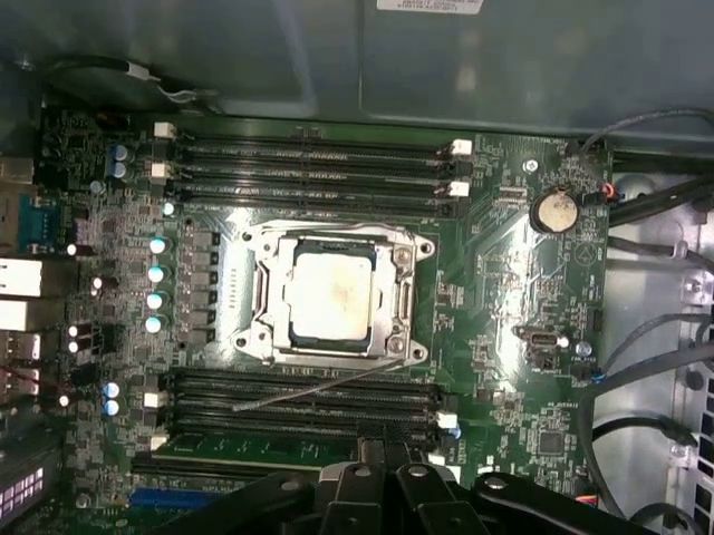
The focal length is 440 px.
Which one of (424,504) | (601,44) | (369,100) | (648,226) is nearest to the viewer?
(424,504)

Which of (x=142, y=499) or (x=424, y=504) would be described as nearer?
(x=424, y=504)

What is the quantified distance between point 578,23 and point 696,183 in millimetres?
165

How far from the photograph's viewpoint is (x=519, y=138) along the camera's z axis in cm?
23.6

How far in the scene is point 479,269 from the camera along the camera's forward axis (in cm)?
23.7

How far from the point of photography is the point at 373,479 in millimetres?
112

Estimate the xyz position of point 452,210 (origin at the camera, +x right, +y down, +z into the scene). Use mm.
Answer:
(48, -32, 223)

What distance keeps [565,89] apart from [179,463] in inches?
10.13

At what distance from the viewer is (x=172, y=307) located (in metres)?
0.239

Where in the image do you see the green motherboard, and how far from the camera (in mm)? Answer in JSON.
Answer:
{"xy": [502, 269], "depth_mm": 237}

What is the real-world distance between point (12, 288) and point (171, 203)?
8.4 centimetres

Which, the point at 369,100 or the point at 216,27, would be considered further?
the point at 369,100

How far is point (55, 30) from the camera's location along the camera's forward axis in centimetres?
16.1

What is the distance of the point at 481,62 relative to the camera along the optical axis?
0.534 feet

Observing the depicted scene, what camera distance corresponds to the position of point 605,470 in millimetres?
254

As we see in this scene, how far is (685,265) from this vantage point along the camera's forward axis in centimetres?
25.0

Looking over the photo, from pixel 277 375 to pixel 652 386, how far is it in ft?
0.701

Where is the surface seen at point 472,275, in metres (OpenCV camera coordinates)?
(0.062, 0.002, 0.238)
